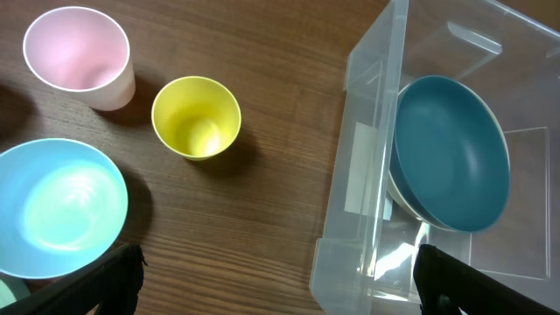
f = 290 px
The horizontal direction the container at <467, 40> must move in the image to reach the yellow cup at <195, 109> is left.
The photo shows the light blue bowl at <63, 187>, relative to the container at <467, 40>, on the left.
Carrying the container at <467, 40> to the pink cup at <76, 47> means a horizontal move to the left in the frame.
